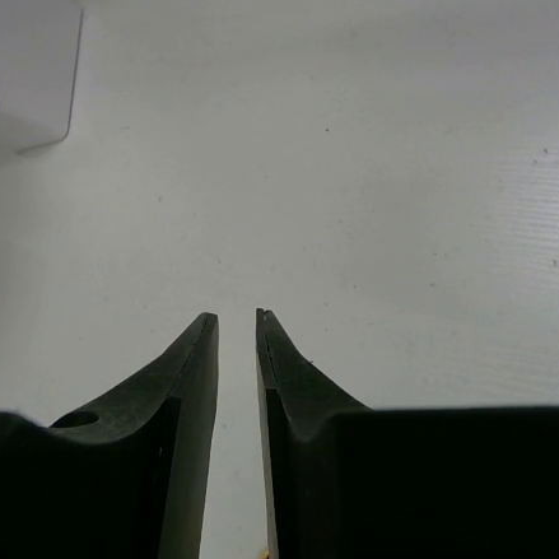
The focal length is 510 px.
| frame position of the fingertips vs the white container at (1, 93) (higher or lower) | lower |
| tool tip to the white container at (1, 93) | 36cm |
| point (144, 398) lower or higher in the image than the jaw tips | lower |
